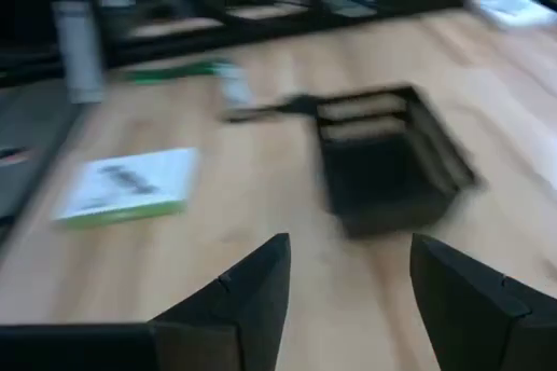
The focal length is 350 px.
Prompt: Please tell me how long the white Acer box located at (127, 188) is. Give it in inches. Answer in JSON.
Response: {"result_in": 4.7}

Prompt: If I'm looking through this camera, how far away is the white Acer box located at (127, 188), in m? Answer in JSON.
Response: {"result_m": 0.337}

